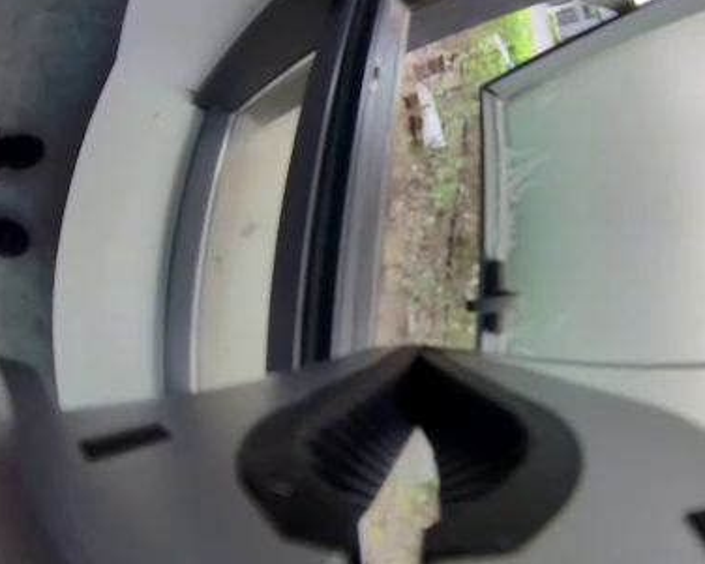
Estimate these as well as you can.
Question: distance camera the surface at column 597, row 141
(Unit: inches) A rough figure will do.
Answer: 10

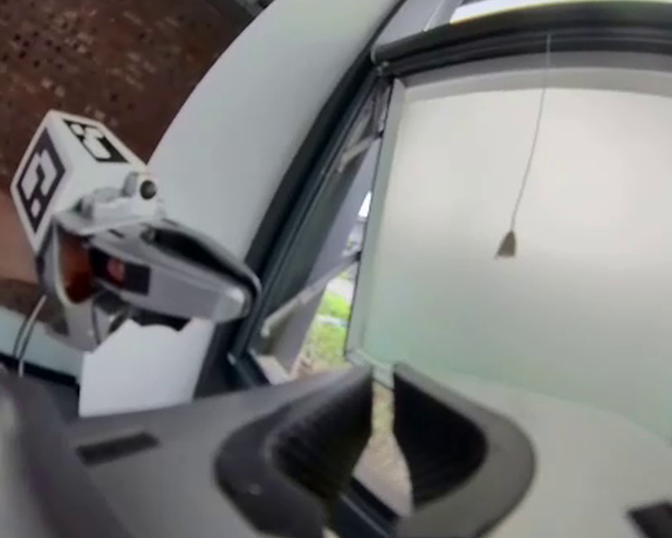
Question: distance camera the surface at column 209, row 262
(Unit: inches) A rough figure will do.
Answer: 8

